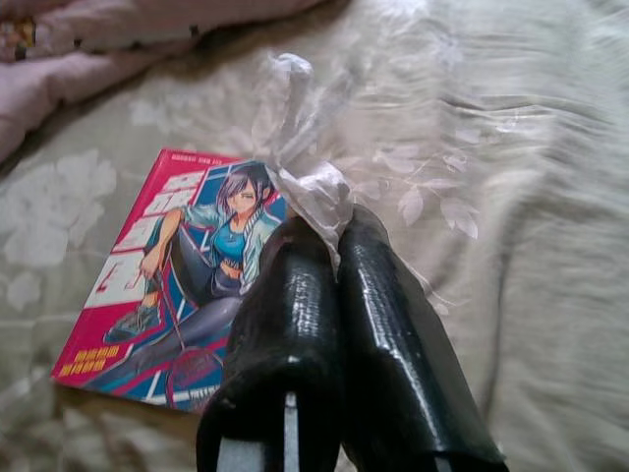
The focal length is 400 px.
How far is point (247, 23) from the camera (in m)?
0.48
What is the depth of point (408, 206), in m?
0.35
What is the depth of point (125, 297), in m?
0.30
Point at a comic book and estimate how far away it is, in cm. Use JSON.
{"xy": [147, 341], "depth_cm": 28.0}
